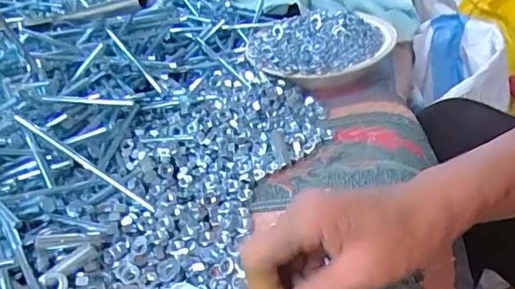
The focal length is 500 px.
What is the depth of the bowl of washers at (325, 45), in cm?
60.3
